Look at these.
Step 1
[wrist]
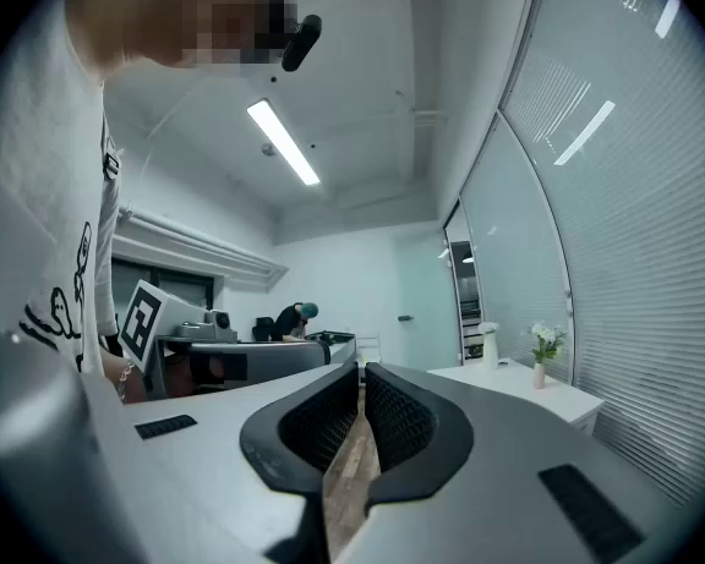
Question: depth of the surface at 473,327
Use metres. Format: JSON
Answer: {"value_m": 2.58}

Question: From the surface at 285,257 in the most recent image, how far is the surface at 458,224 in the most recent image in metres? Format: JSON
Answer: {"value_m": 3.06}

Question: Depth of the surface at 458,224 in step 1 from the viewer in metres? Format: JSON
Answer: {"value_m": 2.51}

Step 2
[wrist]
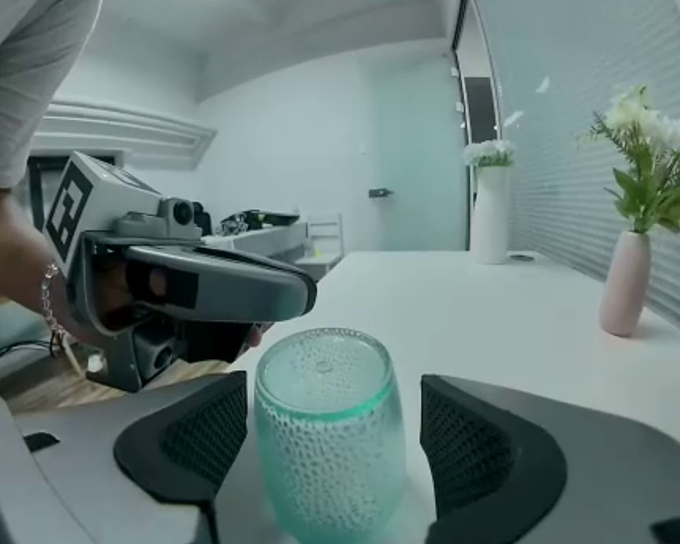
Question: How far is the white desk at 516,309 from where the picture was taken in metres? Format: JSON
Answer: {"value_m": 0.33}

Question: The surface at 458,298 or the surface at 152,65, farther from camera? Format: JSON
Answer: {"value": "surface at 152,65"}

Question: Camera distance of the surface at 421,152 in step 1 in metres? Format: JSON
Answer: {"value_m": 2.43}

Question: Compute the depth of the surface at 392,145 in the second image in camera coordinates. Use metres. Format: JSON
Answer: {"value_m": 2.04}

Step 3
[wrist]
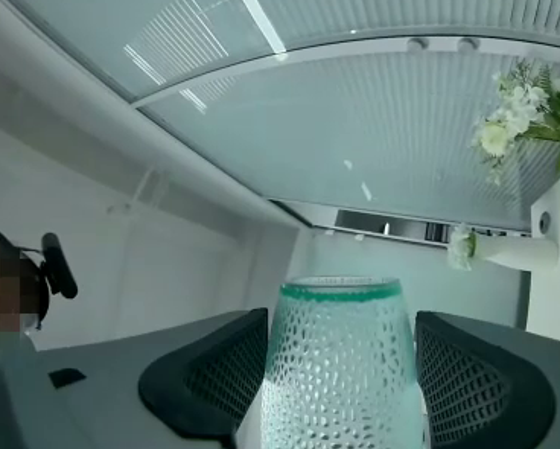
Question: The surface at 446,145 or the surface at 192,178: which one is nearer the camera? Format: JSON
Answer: {"value": "surface at 446,145"}

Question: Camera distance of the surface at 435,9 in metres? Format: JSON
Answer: {"value_m": 0.22}

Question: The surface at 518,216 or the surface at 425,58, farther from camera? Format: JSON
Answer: {"value": "surface at 518,216"}

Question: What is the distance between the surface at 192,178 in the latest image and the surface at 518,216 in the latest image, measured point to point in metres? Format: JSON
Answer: {"value_m": 2.30}

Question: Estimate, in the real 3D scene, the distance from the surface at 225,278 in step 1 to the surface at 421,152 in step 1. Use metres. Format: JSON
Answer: {"value_m": 3.60}

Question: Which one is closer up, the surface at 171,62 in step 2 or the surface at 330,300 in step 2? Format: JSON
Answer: {"value": "surface at 330,300 in step 2"}

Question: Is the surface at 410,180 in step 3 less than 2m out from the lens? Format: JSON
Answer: {"value": true}

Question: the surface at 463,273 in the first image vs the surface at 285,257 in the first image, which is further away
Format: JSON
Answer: {"value": "surface at 285,257 in the first image"}

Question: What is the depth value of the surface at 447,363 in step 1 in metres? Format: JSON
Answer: {"value_m": 2.48}

